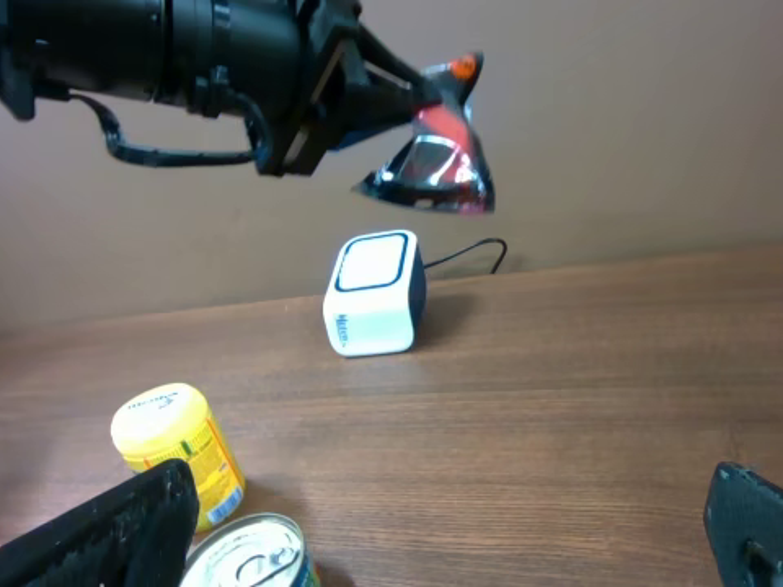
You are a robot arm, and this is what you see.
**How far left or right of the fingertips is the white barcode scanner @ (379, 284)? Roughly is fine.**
left: 7 centimetres

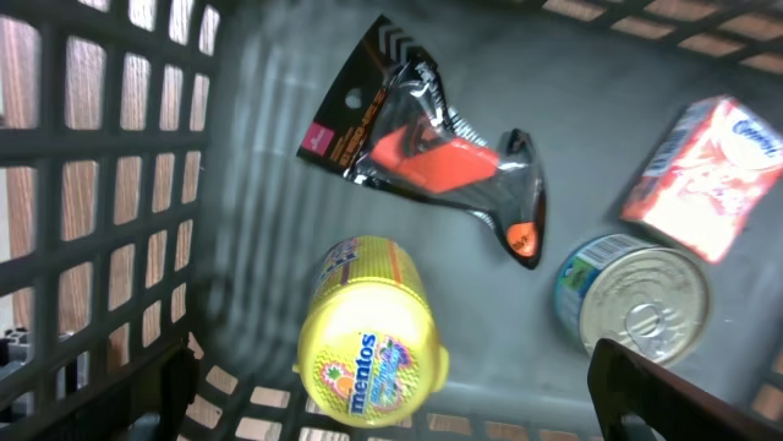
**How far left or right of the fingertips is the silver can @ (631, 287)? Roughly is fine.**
right: 13 centimetres

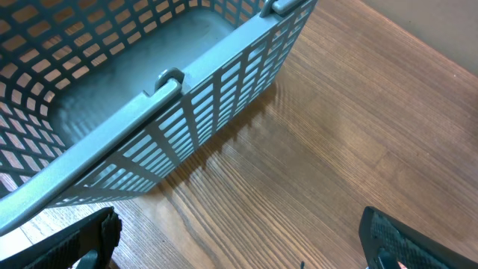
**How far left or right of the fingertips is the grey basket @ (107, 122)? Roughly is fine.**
left: 7 centimetres

